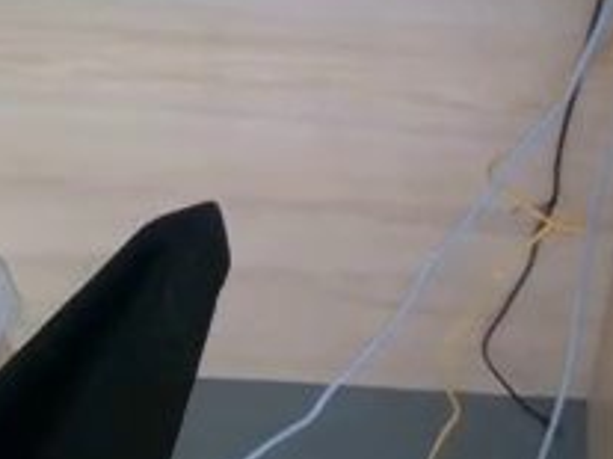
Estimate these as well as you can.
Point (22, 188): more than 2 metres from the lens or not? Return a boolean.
False
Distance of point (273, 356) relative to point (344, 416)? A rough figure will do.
0.1 metres
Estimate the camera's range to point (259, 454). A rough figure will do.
1.2 metres
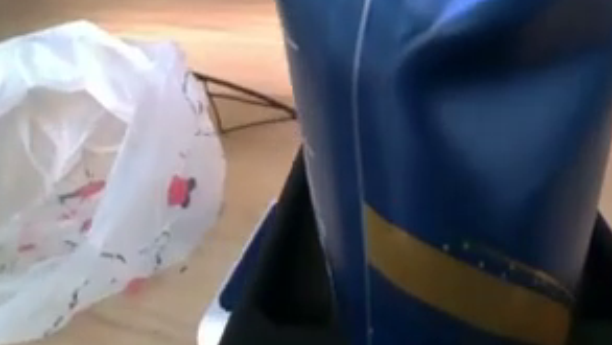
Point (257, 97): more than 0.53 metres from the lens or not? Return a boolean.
True
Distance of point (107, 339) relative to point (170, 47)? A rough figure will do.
0.2 metres
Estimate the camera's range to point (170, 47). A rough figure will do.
0.5 metres
